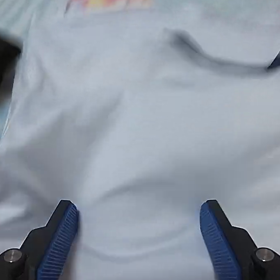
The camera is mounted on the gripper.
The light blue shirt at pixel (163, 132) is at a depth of 12.9 cm.
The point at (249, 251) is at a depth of 7.5 cm.
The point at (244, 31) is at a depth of 27.1 cm.
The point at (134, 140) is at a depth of 12.7 cm.
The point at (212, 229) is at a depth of 9.3 cm.
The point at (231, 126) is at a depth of 13.1 cm.
